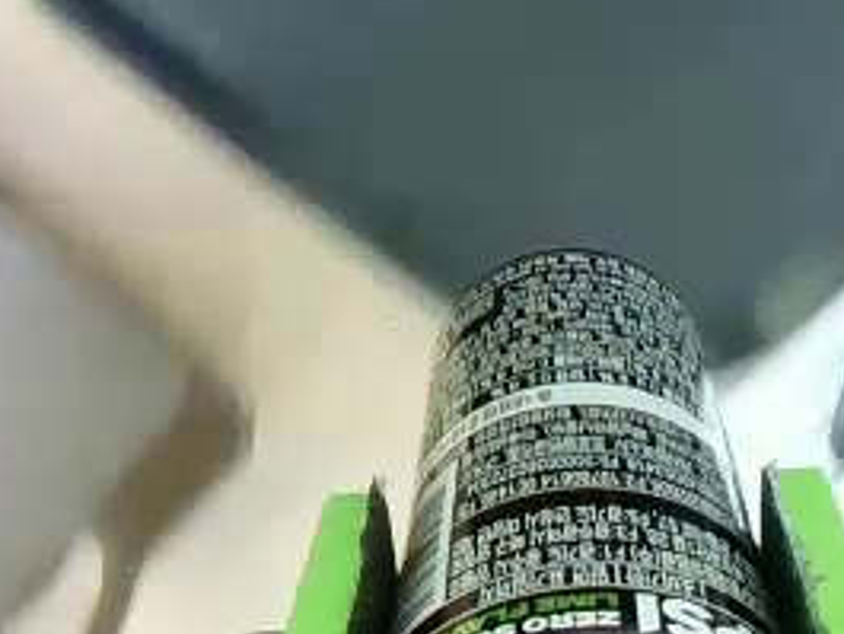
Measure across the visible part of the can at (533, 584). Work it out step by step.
Actual span ~ 4.1 cm
Endpoints: (400, 592), (759, 573)
Span in pixels = sqrt((759 - 400)**2 + (592 - 573)**2) = 360 px
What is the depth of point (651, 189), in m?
0.313
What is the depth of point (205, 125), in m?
0.288
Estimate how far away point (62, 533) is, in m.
0.357
